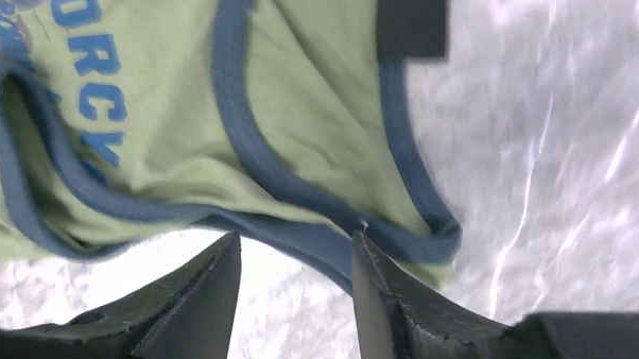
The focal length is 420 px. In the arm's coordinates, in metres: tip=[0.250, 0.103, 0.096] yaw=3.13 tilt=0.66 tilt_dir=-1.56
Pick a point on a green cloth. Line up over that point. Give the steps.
Green cloth: pixel (130, 31)
Spot straight below the gripper: (304, 195)
Offset right in the picture ≈ -0.089 m
Offset up in the picture ≈ 0.085 m
Picture right, in the arm's axes = (cos(yaw), sin(yaw)) = (cos(3.13), sin(3.13)) = (-1.000, 0.012)
Picture up, in the arm's axes = (-sin(yaw), cos(yaw)) = (-0.012, -1.000)
Move = offset right · picture right + offset up · picture up = -0.089 · (-1.000, 0.012) + 0.085 · (-0.012, -1.000) = (0.088, -0.086) m
Goal = tip + move = (0.250, 0.103) + (0.088, -0.086) = (0.338, 0.017) m
Length of the move = √(0.088² + (-0.086)²) = 0.123 m
Lined up before the move (within 0.02 m)? 0.123 ≥ 0.02, so no
